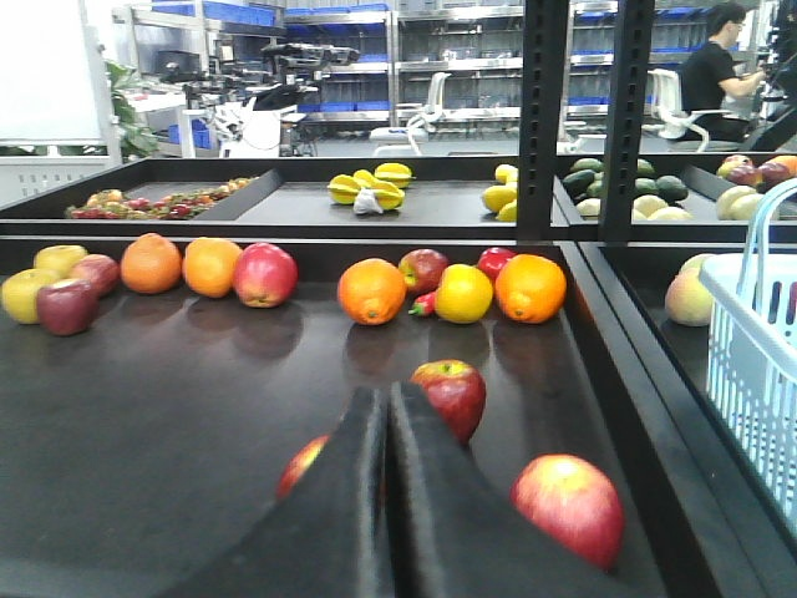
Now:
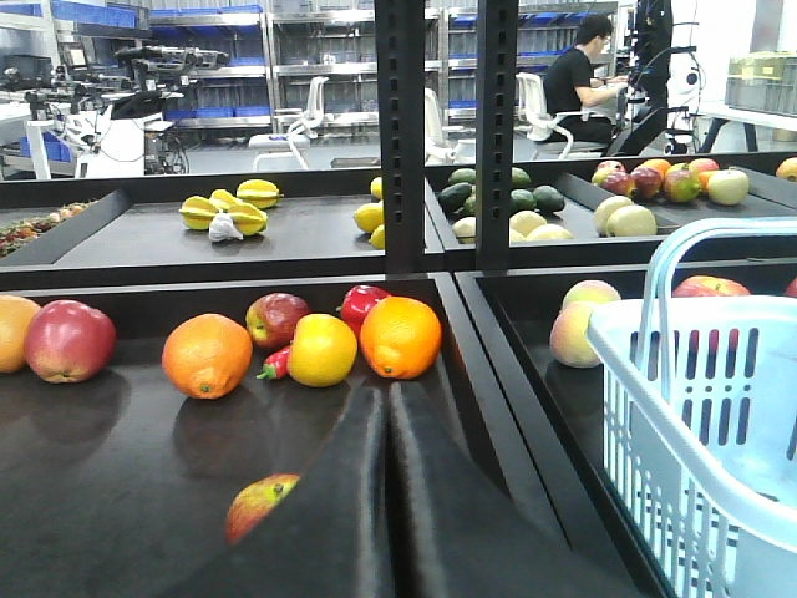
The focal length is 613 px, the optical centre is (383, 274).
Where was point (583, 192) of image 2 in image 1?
[707, 183]
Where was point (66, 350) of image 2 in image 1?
[265, 280]
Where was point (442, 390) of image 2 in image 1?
[565, 334]
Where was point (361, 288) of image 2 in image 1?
[495, 249]
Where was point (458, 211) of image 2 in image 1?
[580, 196]
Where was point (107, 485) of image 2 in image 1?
[305, 373]
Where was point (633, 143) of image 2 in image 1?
[766, 142]
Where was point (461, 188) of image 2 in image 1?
[584, 175]
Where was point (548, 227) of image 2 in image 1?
[669, 209]
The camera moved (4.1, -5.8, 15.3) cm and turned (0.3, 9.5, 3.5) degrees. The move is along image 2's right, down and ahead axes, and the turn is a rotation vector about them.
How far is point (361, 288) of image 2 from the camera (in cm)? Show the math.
In image 1: (495, 249)
Lens distortion: small
With the camera's turn undone = (495, 249) rotated by (-0.3, -9.5, -3.5) degrees = (391, 249)
Parallax in y = 249 − 288 = -39 px
Pixels from centre = 249 − 274 = -25 px
Depth = (focal length × move down − pixels from centre × move ahead) ÷ parallax = (613 × (-5.8) − (-25) × 15.3) ÷ (-39) = (-3555.4 − (-382.5)) ÷ (-39) = -3172.9 ÷ (-39) = 81.4 cm
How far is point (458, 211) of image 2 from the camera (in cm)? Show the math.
In image 1: (580, 196)
Lens distortion: small
With the camera's turn undone = (580, 196) rotated by (-0.3, -9.5, -3.5) degrees = (468, 194)
Parallax in y = 194 − 211 = -17 px
Pixels from centre = 194 − 274 = -80 px
Depth = (focal length × move down − pixels from centre × move ahead) ÷ parallax = (613 × (-5.8) − (-80) × 15.3) ÷ (-17) = (-3555.4 − (-1224)) ÷ (-17) = -2331.4 ÷ (-17) = 137.1 cm
